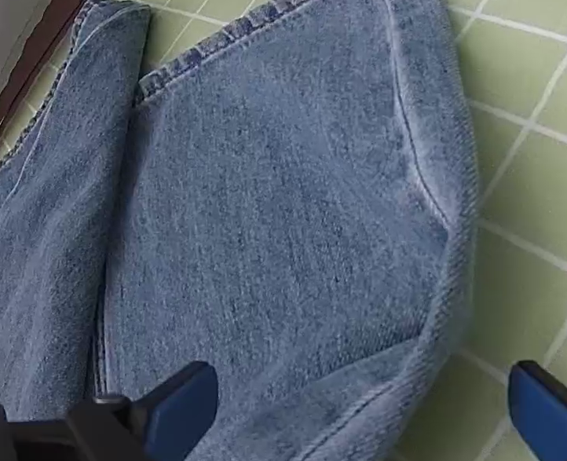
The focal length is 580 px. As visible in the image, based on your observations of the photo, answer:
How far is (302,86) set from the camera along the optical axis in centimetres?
25.0

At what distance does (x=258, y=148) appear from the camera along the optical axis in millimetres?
252

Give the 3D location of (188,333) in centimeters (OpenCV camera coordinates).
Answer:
(-4.0, 4.2, 23.7)

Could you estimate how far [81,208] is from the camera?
0.961 feet

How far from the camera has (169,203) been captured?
0.901ft

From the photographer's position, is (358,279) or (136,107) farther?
(136,107)

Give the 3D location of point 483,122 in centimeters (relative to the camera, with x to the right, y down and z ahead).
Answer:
(7.1, -3.9, 19.7)

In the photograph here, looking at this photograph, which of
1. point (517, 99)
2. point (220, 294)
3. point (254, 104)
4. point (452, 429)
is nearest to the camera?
point (452, 429)

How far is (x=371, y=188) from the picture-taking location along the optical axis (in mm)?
209

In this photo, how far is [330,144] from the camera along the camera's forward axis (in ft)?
0.75

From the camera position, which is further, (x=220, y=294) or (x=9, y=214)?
(x=9, y=214)

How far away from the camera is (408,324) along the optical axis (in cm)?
17.5

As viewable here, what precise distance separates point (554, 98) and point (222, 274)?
144mm

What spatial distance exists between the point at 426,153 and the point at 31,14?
1.273ft

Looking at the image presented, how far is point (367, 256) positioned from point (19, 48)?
1.274 feet

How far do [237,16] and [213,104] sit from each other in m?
0.07

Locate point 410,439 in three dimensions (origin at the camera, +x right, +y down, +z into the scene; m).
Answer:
(0.038, 0.065, 0.170)

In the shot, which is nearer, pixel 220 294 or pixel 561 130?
pixel 561 130

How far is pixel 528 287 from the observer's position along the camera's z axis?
16.6 centimetres

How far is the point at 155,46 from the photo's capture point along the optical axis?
0.36m

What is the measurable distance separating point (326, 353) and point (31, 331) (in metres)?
0.18

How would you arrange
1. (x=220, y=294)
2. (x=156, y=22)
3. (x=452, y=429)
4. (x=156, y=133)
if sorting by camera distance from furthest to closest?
(x=156, y=22)
(x=156, y=133)
(x=220, y=294)
(x=452, y=429)

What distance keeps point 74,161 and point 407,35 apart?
0.628 feet
